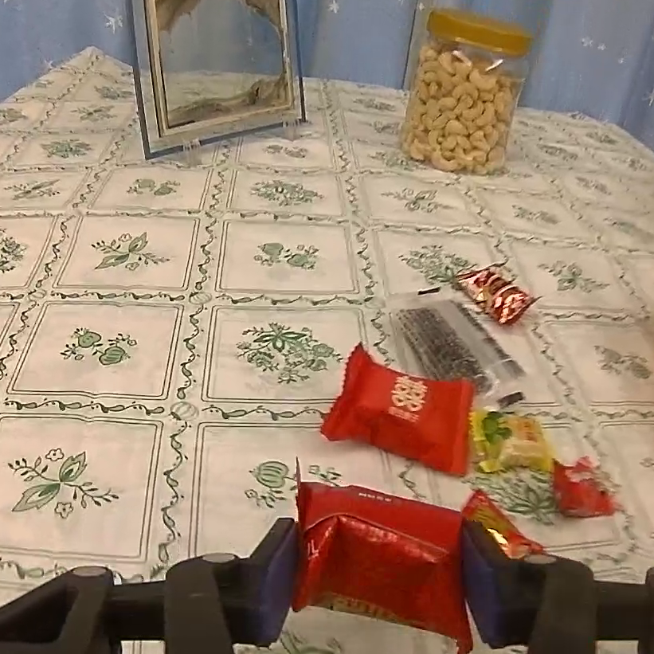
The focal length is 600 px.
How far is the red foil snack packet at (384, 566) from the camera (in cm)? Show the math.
Physical size ≈ 3.1 cm
Edges: (372, 617), (402, 498)
Size in pixels = √((402 − 372)² + (617 − 498)²) = 123 px
Distance = focal length × physical size / size in pixels = 600 × 3.1 / 123 = 15.1 cm
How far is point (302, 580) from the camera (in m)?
0.131
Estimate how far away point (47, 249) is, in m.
0.331
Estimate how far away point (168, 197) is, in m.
0.389
